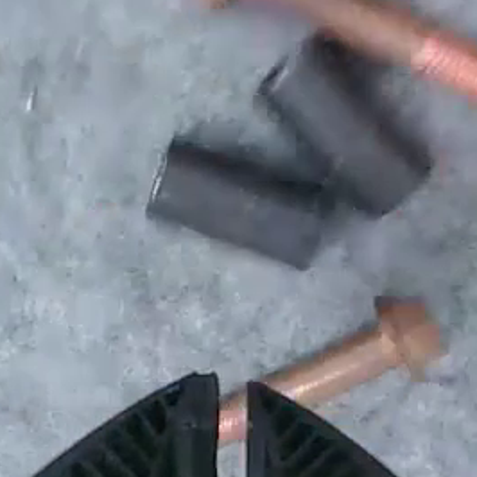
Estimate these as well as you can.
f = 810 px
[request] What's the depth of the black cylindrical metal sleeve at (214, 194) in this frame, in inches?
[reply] Close to 6 in.
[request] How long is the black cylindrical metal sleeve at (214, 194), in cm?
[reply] It measures roughly 3 cm.
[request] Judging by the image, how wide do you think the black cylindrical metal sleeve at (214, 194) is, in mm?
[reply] That'd be about 16 mm.
